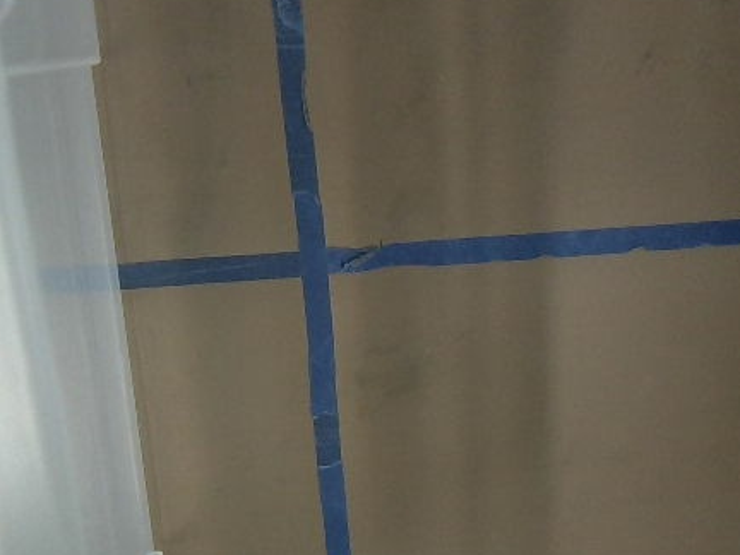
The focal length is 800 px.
Prompt: Can you tell if the surface at <158, 196> is more than 20 centimetres away from the camera? Answer yes or no.
Response: Yes

Prompt: How far away from the viewer does the surface at <153, 74> sit? In centimetres, please.
Response: It's roughly 27.8 centimetres from the lens.

Prompt: Looking at this photo, what's the depth of the surface at <588, 237>? In centimetres, please.
Response: 29.7 centimetres.

Prompt: Calculate the distance from the surface at <422, 233> to the surface at <259, 441>. In centimetres, please.
Response: Somewhere around 10.4 centimetres.

Prompt: Tell me the distance from the viewpoint to the surface at <422, 233>. In centimetres, please.
Response: It's about 29.5 centimetres away.

Prompt: What distance separates the surface at <259, 441> from the camera? In centimetres, please.
Response: Roughly 31.4 centimetres.

Prompt: What depth would a depth sensor at the camera report for the surface at <739, 105>? In centimetres, please.
Response: 28.5 centimetres.

Prompt: What's the distance from my viewpoint to the surface at <513, 189>? In centimetres, please.
Response: It's about 29.1 centimetres away.

